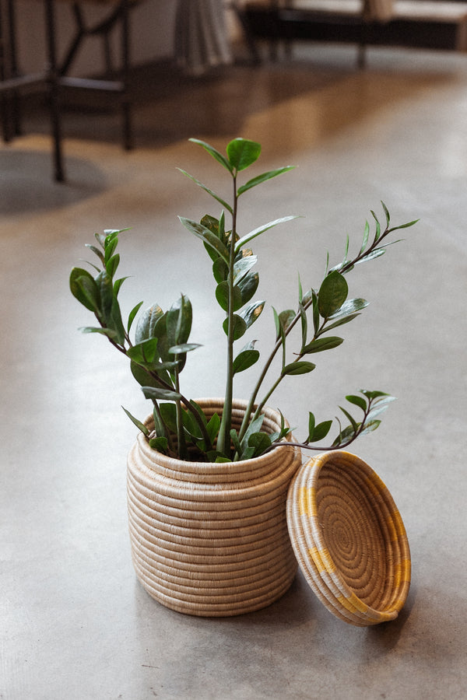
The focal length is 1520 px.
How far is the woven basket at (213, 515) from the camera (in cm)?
208.1
